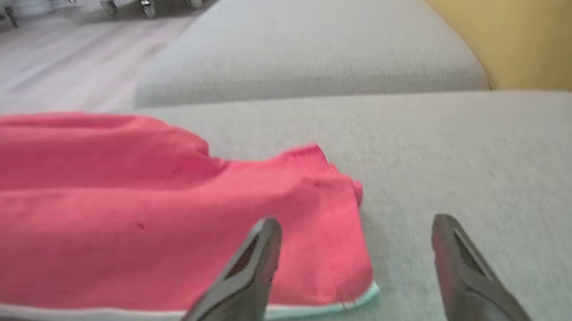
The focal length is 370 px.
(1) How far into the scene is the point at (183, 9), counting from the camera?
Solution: 276.3 cm.
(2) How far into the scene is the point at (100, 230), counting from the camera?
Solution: 17.1 cm.
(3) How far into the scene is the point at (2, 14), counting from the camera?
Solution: 296.7 cm.
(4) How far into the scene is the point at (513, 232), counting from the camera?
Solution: 18.6 cm.
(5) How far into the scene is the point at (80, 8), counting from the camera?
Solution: 308.0 cm.
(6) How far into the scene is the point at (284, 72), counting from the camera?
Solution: 57.2 cm.
